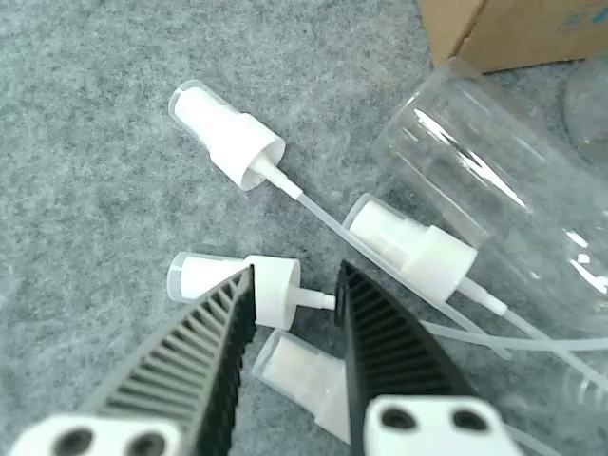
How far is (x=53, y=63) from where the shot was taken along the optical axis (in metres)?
0.213

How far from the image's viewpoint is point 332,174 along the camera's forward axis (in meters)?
0.178

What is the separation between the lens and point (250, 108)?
19.1cm

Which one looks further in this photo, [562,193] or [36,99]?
[36,99]

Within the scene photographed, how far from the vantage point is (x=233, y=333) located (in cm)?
10.8

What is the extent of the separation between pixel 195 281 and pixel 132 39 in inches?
5.30

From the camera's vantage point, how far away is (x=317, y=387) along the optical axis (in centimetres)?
14.7

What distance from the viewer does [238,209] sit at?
177 millimetres

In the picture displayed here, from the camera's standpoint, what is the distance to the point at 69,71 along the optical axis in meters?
0.209

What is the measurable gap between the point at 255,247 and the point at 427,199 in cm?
7.1

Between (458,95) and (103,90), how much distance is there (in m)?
0.159

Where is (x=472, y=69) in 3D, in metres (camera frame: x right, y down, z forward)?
(0.069, -0.067, 0.174)

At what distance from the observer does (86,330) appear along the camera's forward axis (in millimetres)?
169

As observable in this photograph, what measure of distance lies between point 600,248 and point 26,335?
0.211 metres

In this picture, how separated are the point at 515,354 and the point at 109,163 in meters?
0.178

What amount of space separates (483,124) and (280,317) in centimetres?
9.8

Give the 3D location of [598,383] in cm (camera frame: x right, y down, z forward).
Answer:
(9.6, 4.8, 13.9)

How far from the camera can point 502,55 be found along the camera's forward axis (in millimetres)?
170

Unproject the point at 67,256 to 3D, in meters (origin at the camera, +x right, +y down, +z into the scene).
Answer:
(-0.097, 0.009, 0.178)

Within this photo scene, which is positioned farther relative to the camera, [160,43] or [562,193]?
[160,43]
